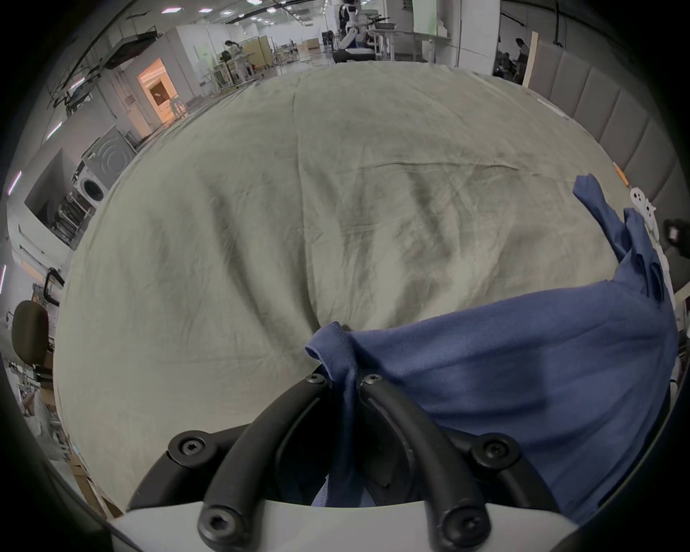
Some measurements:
camera to point <335, 372> distance pls
Answer: That's 8.9 cm.
camera to point <483, 148> distance pls
Answer: That's 15.6 cm.
camera to point <197, 200> distance pls
Answer: That's 15.8 cm.
camera to point <520, 208> distance pls
Answer: That's 12.1 cm.
camera to point <348, 107> distance pls
Answer: That's 21.0 cm.
camera to point <333, 132> distance pls
Answer: That's 17.9 cm.
Distance of point <259, 130> from the lens?
Answer: I'd estimate 20.8 cm.
